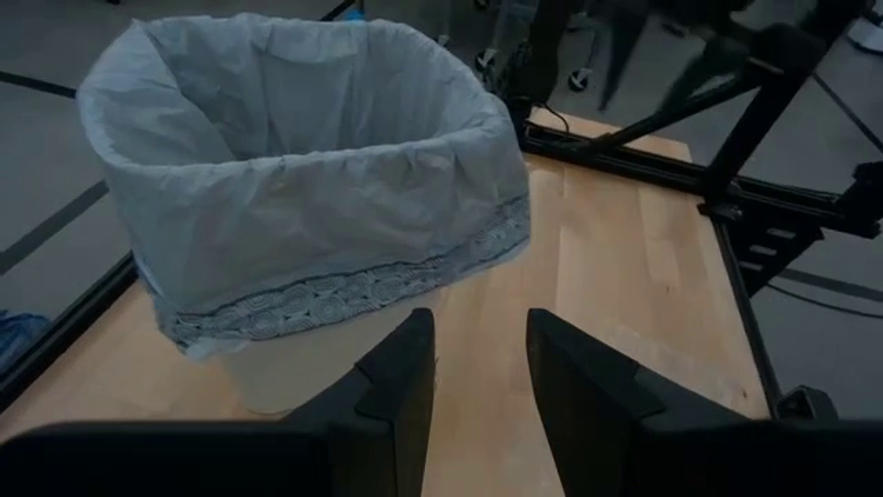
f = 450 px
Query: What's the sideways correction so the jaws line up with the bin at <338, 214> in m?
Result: Left 0.067 metres
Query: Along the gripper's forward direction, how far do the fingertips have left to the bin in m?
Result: 0.134 metres
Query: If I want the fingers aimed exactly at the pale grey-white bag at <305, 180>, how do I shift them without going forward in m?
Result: Left 0.079 metres, up 0.014 metres
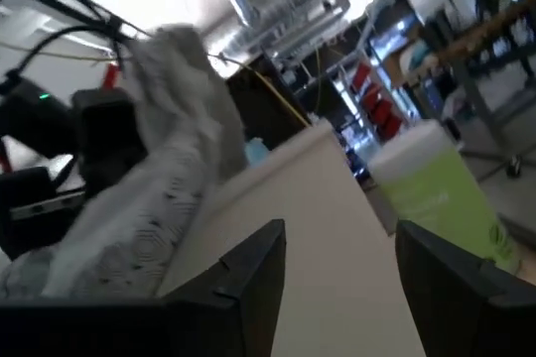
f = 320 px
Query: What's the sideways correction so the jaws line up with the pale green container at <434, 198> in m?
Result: Right 0.141 metres
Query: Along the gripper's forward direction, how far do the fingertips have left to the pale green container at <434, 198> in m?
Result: 0.255 metres
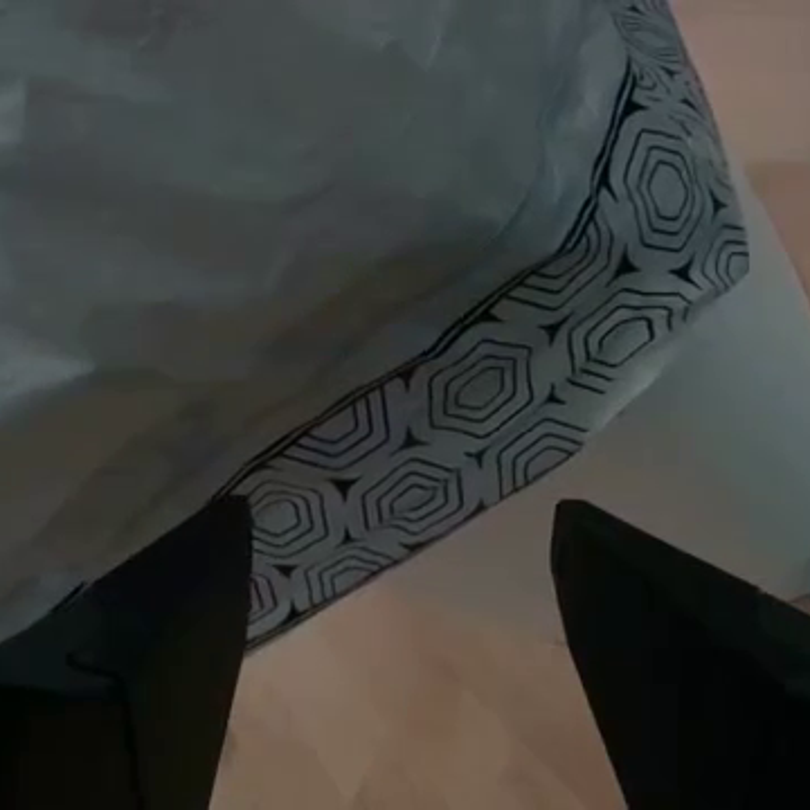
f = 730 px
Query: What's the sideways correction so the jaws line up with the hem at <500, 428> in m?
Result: Right 0.015 metres
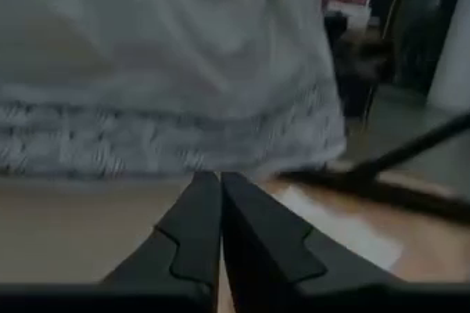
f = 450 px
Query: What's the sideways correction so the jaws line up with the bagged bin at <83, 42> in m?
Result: Left 0.055 metres
